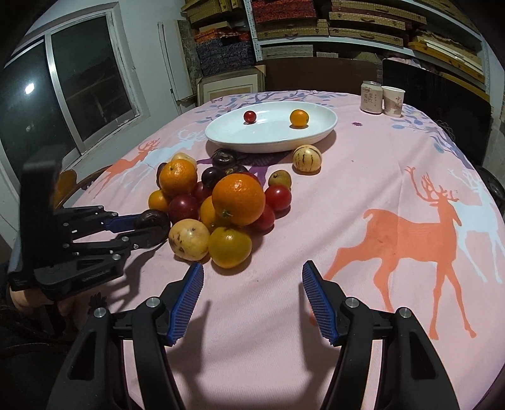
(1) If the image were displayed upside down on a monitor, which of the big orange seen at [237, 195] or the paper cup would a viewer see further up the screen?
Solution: The big orange.
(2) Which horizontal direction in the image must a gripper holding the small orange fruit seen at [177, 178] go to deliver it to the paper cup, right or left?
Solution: Right.
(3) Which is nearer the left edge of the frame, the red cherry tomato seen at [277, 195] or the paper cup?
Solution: The red cherry tomato.
